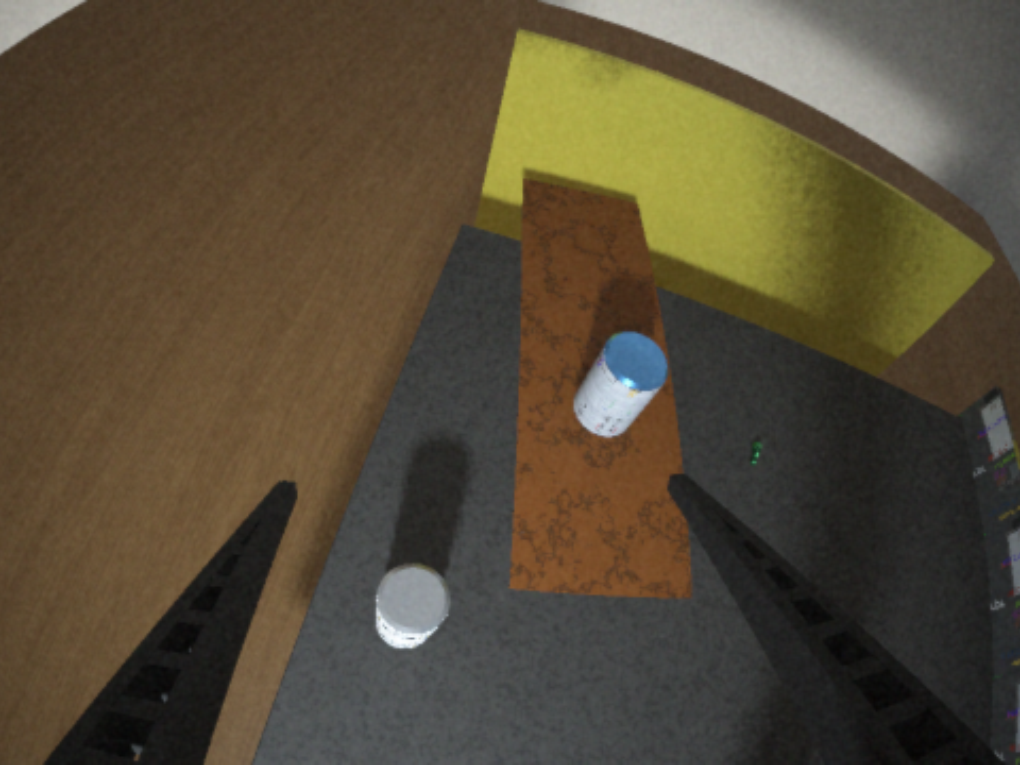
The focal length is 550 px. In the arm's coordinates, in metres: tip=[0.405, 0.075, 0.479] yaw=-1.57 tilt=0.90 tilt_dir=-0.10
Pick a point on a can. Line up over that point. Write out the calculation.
Can: at (411, 604)
Spot straight below the gripper: (400, 648)
Error right in the picture ≈ 0.002 m
Error up in the picture ≈ 0.022 m
Picture right, in the arm's axes = (cos(yaw), sin(yaw)) = (cos(-1.57), sin(-1.57)) = (0.001, -1.000)
Picture up, in the arm's axes = (-sin(yaw), cos(yaw)) = (1.000, 0.001)
Move = error right × picture right + error up × picture up = 0.002 × (0.001, -1.000) + 0.022 × (1.000, 0.001) = (0.022, -0.002) m
Target = tip + move = (0.405, 0.075) + (0.022, -0.002) = (0.427, 0.073) m
Length of the move = √(0.022² + (-0.002)²) = 0.022 m
Lined up already (within 0.02 m)? 0.022 ≥ 0.02, so no
